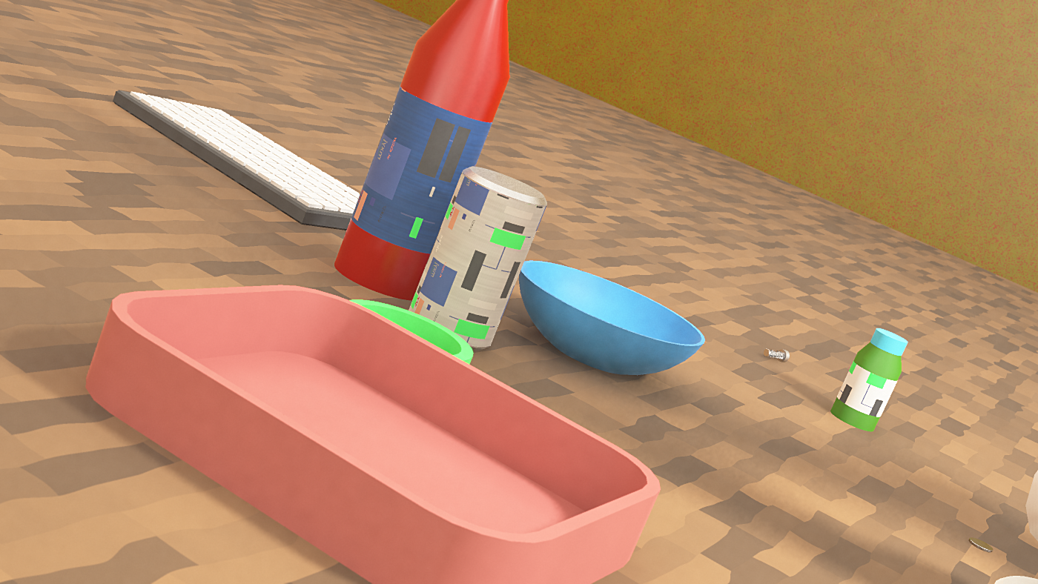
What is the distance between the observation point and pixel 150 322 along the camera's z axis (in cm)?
75.9

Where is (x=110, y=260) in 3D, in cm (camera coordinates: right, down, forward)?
(-26.4, -2.0, 92.9)

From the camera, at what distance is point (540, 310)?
3.663 ft

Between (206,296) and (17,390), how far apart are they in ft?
0.433

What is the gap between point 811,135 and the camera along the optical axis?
348.9 centimetres

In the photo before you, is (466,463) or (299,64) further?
(299,64)

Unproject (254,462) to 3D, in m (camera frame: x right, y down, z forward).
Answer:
(-0.122, 0.079, 0.665)

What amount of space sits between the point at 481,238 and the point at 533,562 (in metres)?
0.411

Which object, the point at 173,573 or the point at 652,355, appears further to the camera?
the point at 652,355

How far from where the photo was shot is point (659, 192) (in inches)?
93.18

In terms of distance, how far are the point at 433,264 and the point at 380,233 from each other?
0.241ft

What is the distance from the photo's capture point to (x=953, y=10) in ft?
10.941

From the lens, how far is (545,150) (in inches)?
91.32

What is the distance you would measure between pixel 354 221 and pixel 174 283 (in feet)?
0.685

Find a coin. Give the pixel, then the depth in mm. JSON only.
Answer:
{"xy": [980, 545], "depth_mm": 1071}

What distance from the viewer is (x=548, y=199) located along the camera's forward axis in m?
1.850

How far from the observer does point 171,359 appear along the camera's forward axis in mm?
685

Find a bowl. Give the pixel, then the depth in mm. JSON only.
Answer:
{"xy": [600, 335], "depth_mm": 1090}

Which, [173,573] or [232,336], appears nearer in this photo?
[173,573]
